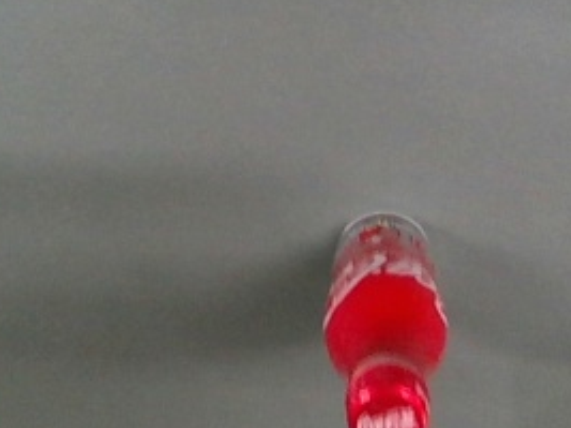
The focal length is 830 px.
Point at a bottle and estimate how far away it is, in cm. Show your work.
Pixel: (388, 322)
Opposite edges: (323, 334), (445, 334)
Apparent span = 445 - 323 = 122 px
Physical span ≈ 4.8 cm
Distance from the camera = focal length * physical span / apparent span = 830 * 4.8 / 122 = 32.7 cm
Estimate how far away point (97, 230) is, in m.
0.447
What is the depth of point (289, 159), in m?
0.437
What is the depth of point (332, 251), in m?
0.447
